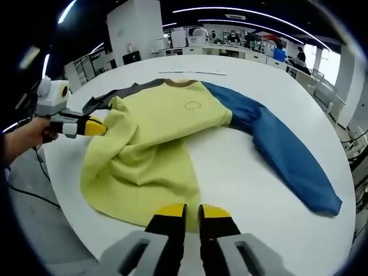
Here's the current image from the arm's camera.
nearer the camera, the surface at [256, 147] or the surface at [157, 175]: The surface at [157, 175]
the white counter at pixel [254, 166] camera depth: 14cm
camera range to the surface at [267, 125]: 16cm
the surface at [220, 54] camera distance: 356cm
